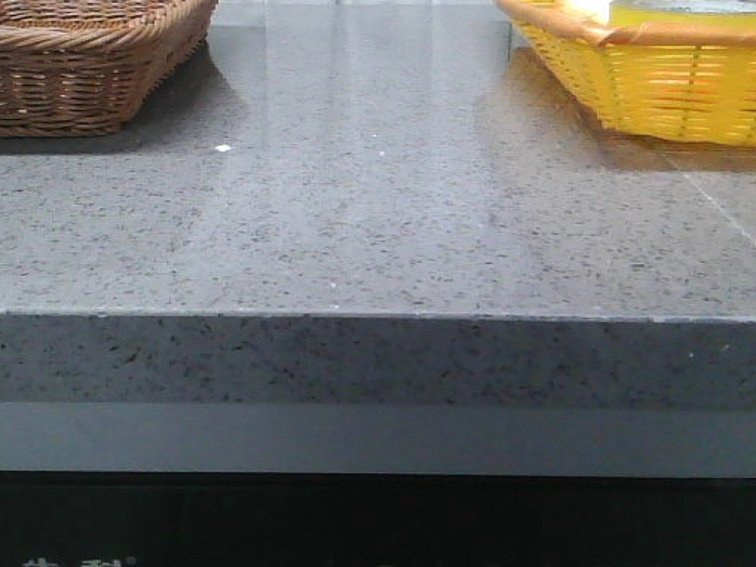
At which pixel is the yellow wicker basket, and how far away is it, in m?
(749, 83), 0.344 m
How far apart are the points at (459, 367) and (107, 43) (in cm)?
23.1
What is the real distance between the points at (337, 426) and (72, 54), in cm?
22.1
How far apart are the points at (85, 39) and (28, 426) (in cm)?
18.0
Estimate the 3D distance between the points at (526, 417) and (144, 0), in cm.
52.6
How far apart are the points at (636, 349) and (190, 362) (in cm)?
15.6
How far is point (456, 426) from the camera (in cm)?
29.4
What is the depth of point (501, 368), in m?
0.258
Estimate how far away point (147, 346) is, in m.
0.257
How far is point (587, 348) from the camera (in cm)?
25.3
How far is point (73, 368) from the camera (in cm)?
26.2
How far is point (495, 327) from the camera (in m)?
0.251
